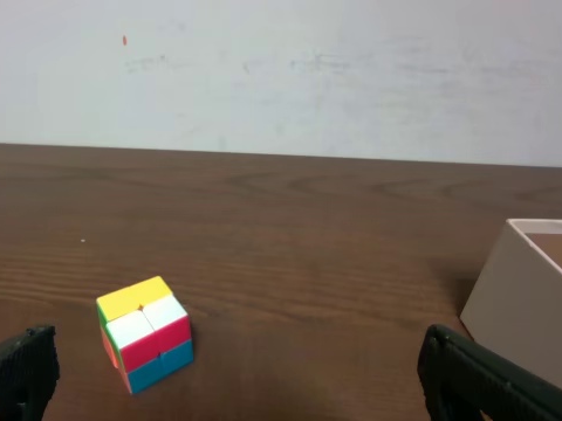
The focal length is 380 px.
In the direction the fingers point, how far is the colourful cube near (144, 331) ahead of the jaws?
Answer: Around 112 mm.
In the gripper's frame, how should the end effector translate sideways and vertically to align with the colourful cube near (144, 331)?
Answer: 56 mm left / 103 mm down.
